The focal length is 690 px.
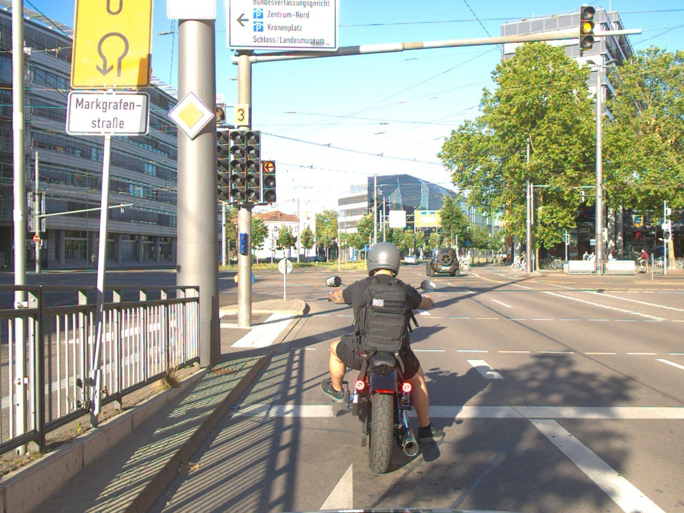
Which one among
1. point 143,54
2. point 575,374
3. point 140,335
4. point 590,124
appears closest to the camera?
point 143,54

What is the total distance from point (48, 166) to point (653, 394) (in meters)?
76.6

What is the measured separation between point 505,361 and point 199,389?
473 centimetres

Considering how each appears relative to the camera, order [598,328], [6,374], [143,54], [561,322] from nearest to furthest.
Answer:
[6,374] < [143,54] < [598,328] < [561,322]

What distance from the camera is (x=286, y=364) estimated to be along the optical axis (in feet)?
31.7

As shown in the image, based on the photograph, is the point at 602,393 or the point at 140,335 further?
the point at 602,393

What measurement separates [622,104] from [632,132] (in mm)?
5712

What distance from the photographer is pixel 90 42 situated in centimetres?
532

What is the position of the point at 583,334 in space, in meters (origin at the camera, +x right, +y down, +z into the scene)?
(4.76, 1.48, 13.44)

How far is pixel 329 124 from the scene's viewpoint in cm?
2569

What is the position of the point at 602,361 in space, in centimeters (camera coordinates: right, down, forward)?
(384, 147, 1003)

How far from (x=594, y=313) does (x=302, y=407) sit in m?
8.77

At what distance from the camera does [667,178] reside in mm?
58793

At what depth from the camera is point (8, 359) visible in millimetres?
3858

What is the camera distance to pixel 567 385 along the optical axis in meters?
8.15

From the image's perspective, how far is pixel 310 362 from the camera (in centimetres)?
982

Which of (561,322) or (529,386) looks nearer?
(529,386)

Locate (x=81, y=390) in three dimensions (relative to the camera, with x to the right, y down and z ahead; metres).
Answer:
(-1.80, 0.89, 4.88)

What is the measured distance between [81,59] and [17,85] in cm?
145

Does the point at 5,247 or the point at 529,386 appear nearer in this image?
the point at 529,386

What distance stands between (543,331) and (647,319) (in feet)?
14.9

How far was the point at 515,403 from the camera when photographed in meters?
7.15

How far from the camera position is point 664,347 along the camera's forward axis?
11.6 metres
